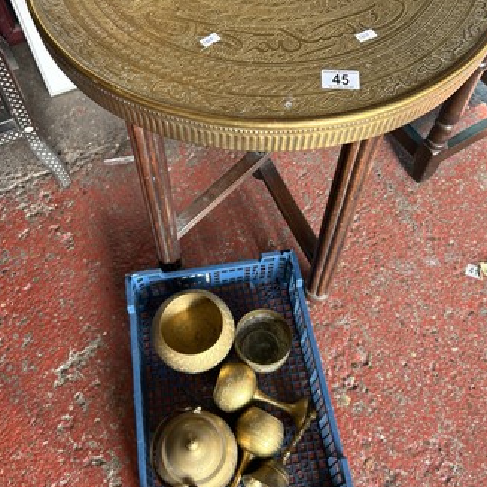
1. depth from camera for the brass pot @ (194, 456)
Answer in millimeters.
1050mm
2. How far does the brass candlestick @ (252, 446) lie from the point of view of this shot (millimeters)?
1121mm
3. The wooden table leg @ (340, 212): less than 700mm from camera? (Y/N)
N
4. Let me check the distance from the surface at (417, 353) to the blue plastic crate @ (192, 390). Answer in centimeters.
36.5cm
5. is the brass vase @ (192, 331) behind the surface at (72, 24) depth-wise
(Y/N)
Y
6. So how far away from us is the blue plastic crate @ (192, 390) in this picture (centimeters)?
124.1cm
